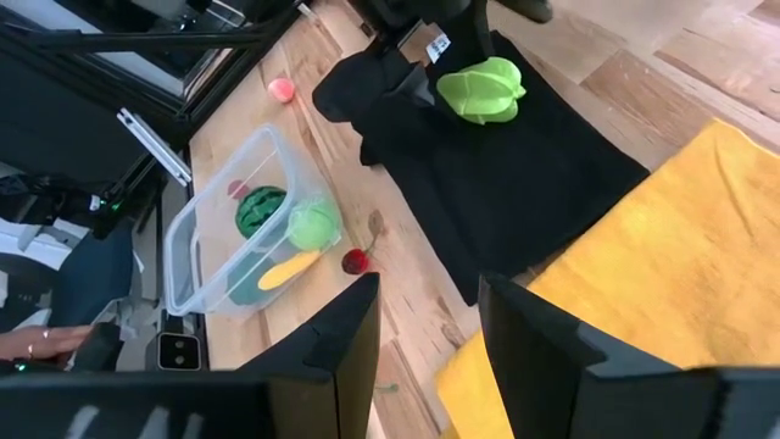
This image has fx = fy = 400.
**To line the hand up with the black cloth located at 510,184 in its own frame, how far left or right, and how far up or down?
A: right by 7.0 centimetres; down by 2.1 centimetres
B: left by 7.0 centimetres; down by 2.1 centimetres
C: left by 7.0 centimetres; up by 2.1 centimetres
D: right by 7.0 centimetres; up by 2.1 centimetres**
A

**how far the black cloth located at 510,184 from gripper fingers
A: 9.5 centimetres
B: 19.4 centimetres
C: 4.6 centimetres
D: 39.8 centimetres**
B

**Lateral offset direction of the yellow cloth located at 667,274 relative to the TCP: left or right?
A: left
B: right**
B

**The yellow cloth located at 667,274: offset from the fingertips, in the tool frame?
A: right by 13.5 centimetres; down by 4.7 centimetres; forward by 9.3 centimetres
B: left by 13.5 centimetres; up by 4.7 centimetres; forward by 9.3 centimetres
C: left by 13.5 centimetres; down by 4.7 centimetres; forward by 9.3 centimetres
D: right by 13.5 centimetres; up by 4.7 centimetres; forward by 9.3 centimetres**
A

